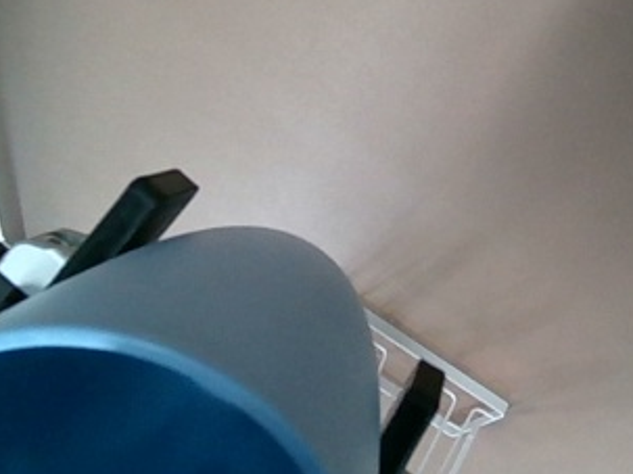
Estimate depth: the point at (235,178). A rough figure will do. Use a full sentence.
Seen from the camera, the point at (235,178) lies at a depth of 73 centimetres.
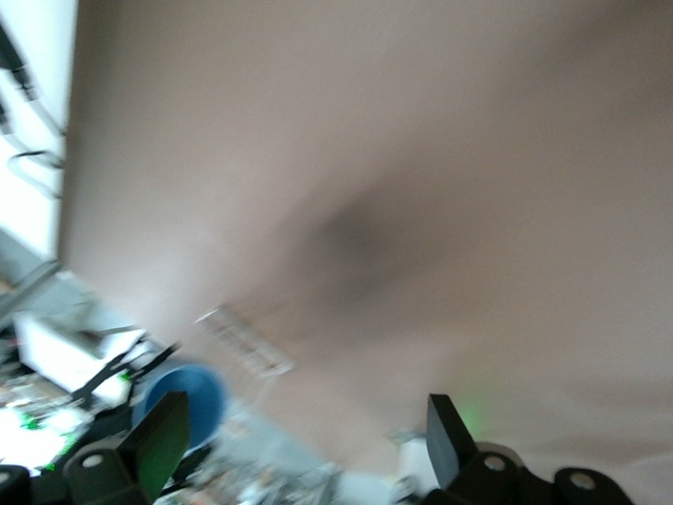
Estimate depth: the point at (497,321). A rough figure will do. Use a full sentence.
Seen from the camera, the point at (497,321) lies at a depth of 55 centimetres.
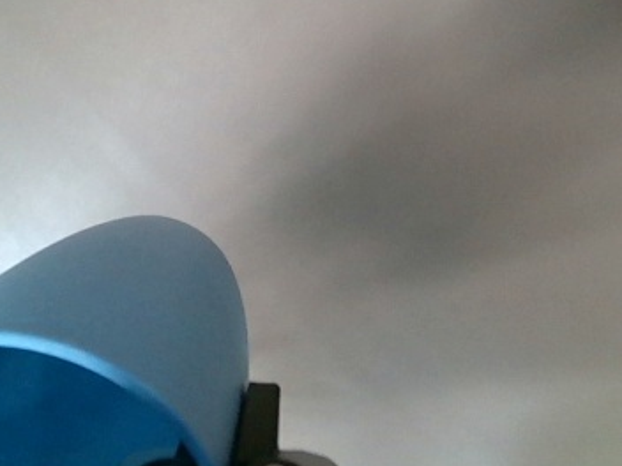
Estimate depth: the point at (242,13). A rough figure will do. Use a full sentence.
Seen from the camera, the point at (242,13) lies at a depth of 42 centimetres.
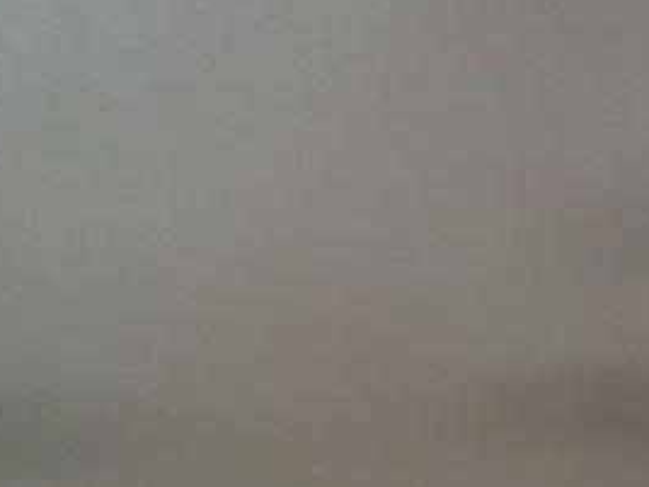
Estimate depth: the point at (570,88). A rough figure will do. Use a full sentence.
Seen from the camera, the point at (570,88) lies at a depth of 43 centimetres.
